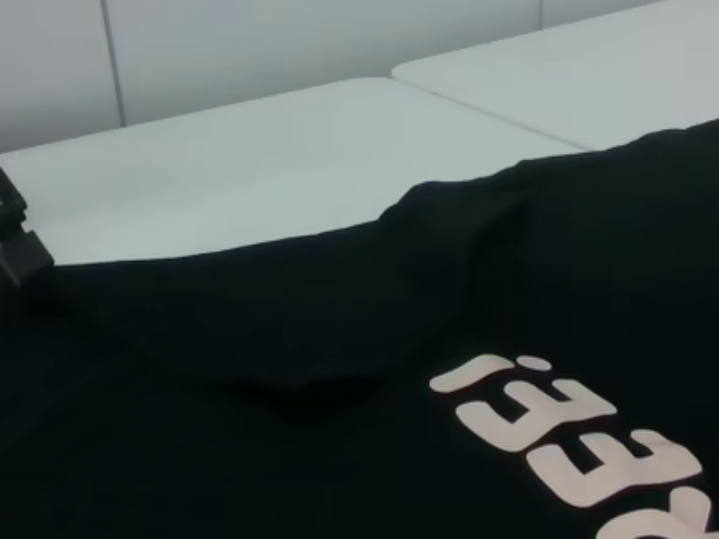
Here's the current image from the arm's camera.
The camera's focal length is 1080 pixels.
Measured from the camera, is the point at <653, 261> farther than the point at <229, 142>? no
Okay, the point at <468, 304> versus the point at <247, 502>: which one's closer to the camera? the point at <247, 502>
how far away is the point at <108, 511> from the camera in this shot 37.3 cm
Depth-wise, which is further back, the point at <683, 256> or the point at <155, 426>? the point at <683, 256>
